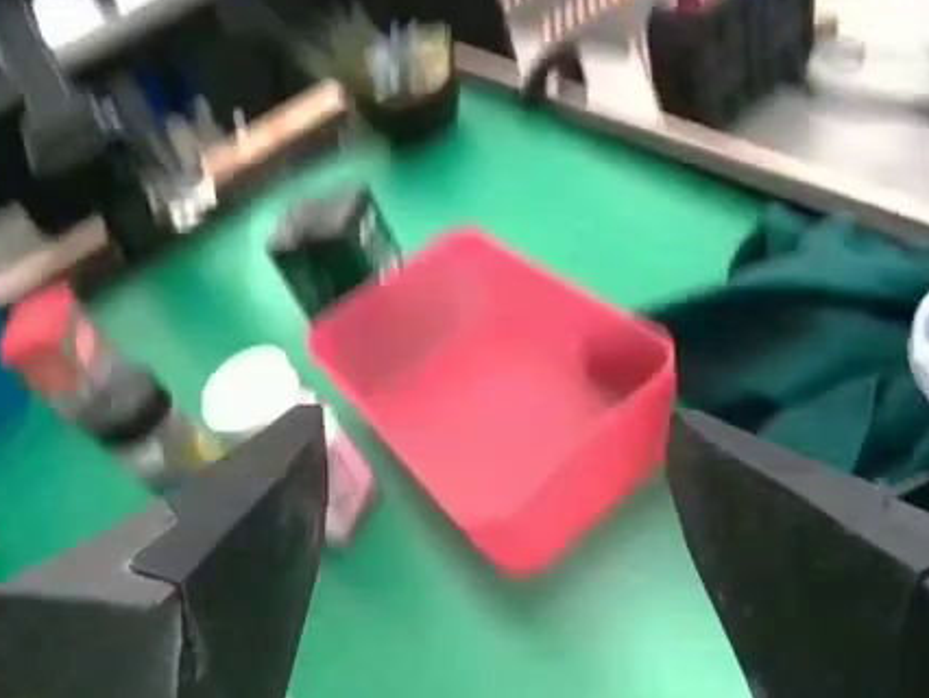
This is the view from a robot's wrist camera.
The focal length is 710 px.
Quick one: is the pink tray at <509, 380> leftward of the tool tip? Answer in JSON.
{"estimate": false}

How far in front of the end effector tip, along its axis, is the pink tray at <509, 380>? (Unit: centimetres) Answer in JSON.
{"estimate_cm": 29.0}

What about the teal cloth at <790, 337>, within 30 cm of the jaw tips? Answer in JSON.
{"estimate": true}

